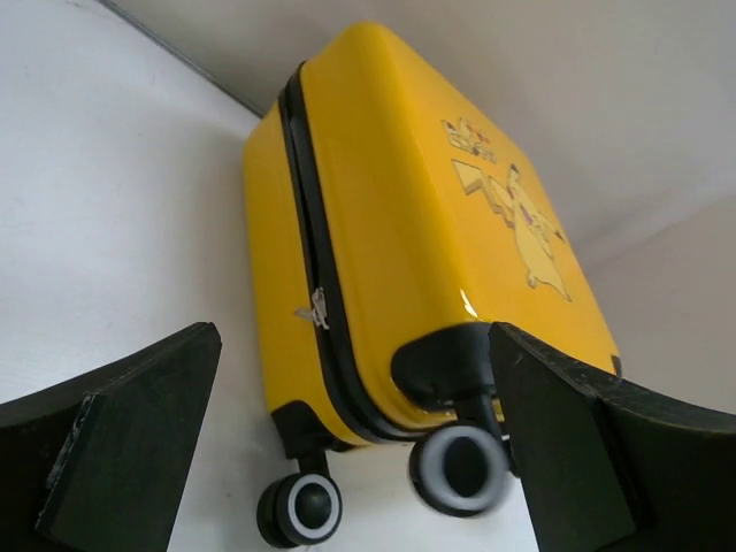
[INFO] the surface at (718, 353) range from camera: 30.1 in
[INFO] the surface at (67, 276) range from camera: 13.4 in
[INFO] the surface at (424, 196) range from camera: 13.7 in
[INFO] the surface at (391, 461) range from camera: 19.7 in
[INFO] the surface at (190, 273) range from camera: 16.5 in
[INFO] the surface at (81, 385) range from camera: 3.6 in
